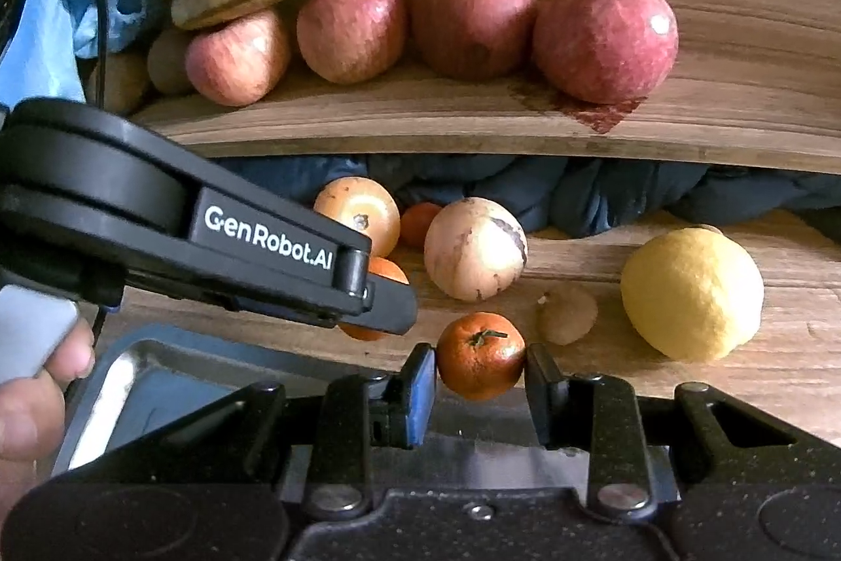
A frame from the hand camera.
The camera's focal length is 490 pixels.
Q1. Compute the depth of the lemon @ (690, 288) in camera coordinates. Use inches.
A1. 7 inches from the camera.

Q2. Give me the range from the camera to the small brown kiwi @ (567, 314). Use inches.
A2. The small brown kiwi @ (567, 314) sits about 8 inches away.

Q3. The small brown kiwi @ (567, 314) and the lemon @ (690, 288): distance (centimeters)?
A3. 5 centimeters

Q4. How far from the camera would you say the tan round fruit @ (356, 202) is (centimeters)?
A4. I'd estimate 24 centimeters.

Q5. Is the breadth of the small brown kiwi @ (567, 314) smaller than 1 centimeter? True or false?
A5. false

